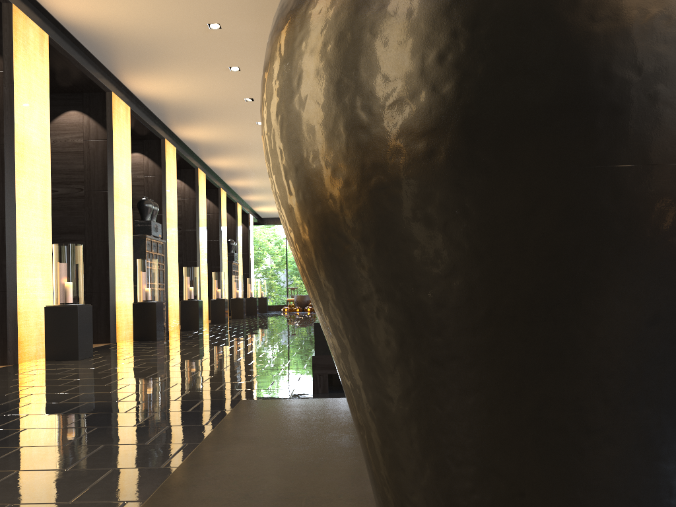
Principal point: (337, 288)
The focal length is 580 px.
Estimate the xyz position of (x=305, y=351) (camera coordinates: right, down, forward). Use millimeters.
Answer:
(-415, 805, 7418)

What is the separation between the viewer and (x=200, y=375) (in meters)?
5.38

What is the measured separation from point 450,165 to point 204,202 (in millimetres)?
16635

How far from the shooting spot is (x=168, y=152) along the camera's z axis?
12.9m

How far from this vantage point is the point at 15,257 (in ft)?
22.1

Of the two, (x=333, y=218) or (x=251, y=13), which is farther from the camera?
(x=251, y=13)

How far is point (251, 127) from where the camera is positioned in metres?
12.7

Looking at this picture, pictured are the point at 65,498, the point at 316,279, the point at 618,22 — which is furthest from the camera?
the point at 65,498

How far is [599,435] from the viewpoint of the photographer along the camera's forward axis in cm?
24

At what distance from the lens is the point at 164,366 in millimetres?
6118

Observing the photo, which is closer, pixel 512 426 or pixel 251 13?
pixel 512 426

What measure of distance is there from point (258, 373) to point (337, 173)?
5.30 metres

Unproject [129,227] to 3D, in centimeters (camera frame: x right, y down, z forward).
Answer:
(-370, -108, 1035)

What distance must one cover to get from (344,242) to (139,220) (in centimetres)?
1305

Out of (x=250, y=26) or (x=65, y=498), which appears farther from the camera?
(x=250, y=26)

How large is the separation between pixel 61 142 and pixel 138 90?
1.66 m

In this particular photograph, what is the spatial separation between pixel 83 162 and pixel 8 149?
2.97 meters

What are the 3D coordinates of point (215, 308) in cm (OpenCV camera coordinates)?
(-330, 55, 1574)

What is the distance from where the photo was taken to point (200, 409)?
12.3ft

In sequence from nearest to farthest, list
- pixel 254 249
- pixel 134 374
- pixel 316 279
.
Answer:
pixel 316 279 → pixel 134 374 → pixel 254 249

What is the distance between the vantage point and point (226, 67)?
368 inches

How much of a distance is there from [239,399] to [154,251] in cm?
821

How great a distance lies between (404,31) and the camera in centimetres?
22
